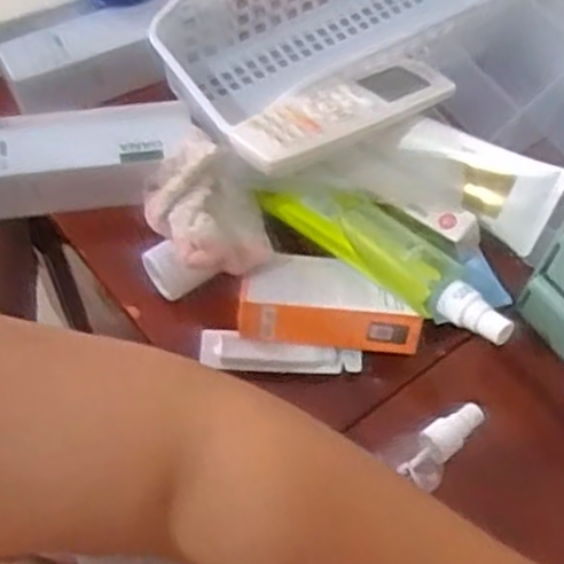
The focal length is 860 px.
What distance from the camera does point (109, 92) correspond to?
0.628m

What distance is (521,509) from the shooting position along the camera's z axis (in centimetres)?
56.4

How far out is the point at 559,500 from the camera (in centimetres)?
56.2

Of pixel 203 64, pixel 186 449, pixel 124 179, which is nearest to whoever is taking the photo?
pixel 186 449

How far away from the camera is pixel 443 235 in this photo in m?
0.538

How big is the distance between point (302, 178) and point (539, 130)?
8.06 inches

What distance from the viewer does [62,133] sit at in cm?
56.8

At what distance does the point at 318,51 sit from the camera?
68.2 centimetres

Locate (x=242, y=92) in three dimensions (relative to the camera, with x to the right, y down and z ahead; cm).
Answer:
(-2.9, -14.1, 65.4)

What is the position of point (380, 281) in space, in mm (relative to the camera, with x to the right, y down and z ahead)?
(61, 0, 536)

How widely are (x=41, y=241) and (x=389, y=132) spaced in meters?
0.421

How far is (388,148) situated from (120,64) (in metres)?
0.200

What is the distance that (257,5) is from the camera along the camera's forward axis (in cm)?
64.2

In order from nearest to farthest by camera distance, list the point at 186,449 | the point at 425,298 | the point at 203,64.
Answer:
the point at 186,449 < the point at 425,298 < the point at 203,64

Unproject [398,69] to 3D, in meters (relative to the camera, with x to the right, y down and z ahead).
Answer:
(0.079, -0.144, 0.593)

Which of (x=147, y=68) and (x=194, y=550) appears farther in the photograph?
(x=147, y=68)

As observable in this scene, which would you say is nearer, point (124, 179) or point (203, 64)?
point (124, 179)

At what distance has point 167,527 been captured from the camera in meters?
0.357

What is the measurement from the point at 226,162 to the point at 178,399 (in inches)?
9.40

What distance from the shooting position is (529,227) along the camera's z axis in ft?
1.795

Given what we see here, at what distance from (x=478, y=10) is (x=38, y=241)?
46.8cm

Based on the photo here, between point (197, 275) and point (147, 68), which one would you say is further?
point (147, 68)

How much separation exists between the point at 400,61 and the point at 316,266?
0.157m
